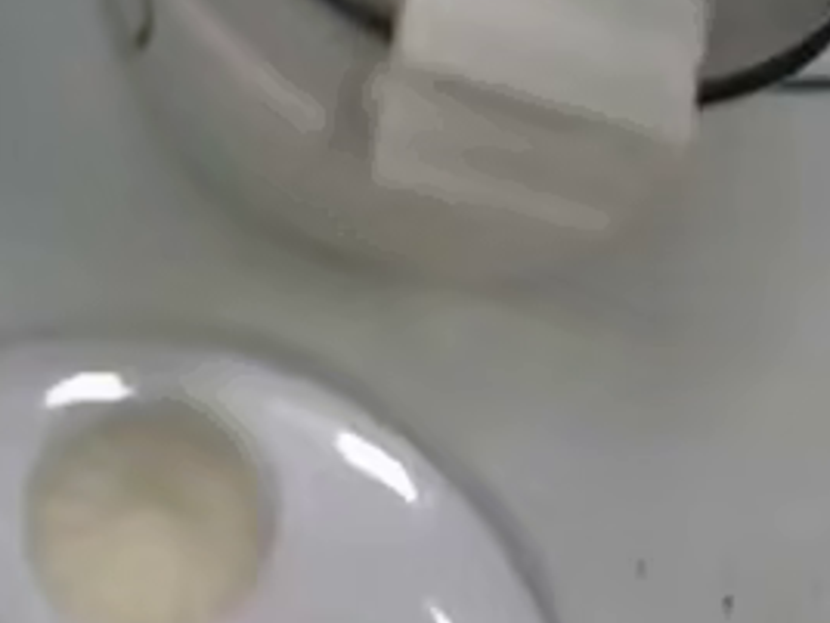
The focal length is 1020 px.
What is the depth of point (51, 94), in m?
0.40
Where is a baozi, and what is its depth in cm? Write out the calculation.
Position in the image: (147, 519)
Opposite edges: (42, 584), (250, 461)
Size in pixels = sqrt((250 - 42)**2 + (584 - 461)**2) = 242 px
Physical size ~ 8.3 cm
Distance = focal length * physical size / size in pixels = 1020 * 8.3 / 242 = 35.0 cm
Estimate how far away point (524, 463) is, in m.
0.41
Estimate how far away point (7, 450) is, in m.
0.35
